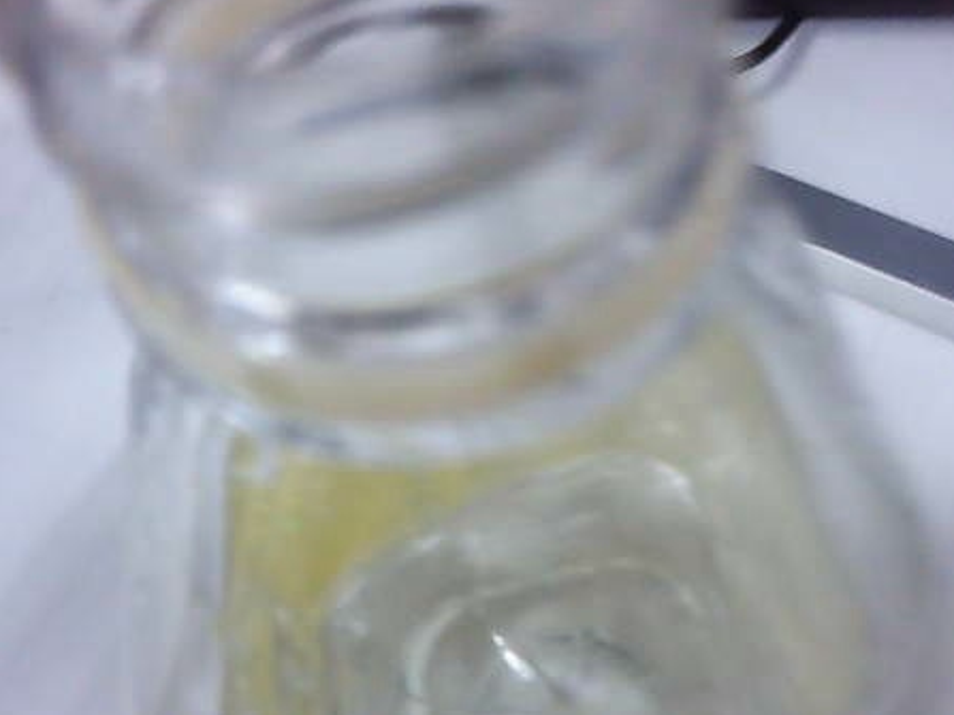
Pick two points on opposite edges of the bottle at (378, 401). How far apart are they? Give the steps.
Physical size ≈ 16.4 cm
Opposite edges: (128, 458), (823, 301)
Apparent size = √((823 − 128)² + (458 − 301)²) = 713 px
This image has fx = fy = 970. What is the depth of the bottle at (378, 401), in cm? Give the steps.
Depth = focal length × physical size ÷ apparent size = 970 × 16.4 ÷ 713 = 22.3 cm
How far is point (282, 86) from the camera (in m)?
0.263
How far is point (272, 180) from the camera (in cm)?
24.8
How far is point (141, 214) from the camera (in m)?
0.248
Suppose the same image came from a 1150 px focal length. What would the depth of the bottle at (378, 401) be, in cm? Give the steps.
Depth = focal length × physical size ÷ apparent size = 1150 × 16.4 ÷ 713 = 26.5 cm
